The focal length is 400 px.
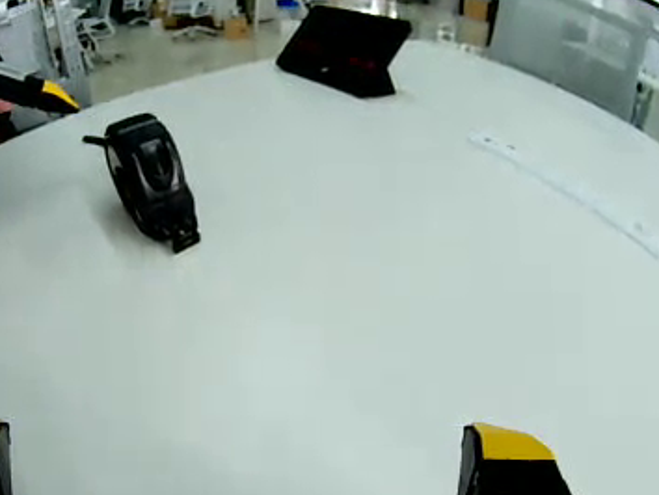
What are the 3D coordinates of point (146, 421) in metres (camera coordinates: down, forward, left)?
(0.091, 0.172, 0.089)

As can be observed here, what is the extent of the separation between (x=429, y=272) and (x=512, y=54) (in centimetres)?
97.6

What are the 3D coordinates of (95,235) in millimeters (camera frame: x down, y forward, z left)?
(-9, 279, 187)

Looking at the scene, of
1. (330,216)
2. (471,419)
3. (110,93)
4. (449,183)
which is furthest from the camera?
(110,93)

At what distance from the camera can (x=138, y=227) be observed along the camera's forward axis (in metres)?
0.28

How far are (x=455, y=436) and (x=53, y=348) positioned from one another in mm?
239

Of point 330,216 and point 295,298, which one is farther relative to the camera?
point 330,216

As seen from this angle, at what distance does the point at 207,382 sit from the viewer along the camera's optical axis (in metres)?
0.20

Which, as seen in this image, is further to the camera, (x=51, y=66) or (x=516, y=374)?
(x=51, y=66)

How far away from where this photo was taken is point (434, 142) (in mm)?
434

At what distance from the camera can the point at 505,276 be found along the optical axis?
10.92 inches

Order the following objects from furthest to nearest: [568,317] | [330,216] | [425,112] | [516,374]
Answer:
[425,112] > [330,216] > [568,317] > [516,374]

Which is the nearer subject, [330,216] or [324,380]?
[324,380]

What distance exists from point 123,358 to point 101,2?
230.61 inches

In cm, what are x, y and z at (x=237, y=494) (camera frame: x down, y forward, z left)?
(11.4, 15.2, 3.6)

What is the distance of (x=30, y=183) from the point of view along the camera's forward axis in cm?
33.5

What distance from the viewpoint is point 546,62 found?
898 millimetres

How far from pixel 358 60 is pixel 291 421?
1.733 feet

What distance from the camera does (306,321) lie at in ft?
0.77

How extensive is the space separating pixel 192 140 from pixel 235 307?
0.25 metres

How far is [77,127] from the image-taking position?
448mm

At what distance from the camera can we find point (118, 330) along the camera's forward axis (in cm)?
21.2

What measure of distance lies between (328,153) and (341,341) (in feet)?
0.74
